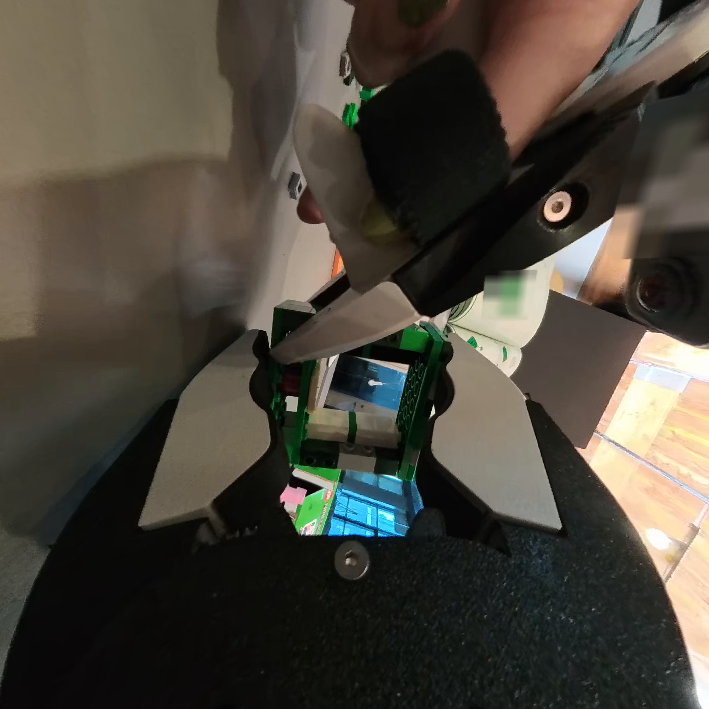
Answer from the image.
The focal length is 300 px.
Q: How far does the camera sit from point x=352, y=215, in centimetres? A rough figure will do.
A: 8 centimetres or so.
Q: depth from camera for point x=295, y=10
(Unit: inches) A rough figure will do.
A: Looks like 4 inches.
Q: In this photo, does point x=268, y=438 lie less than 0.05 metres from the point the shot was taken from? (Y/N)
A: N
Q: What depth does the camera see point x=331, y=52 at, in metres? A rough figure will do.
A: 0.13 metres.
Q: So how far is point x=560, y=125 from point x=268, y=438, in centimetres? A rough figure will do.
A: My estimate is 11 centimetres.
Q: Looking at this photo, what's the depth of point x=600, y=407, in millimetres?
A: Point x=600, y=407 sits about 639 millimetres away.
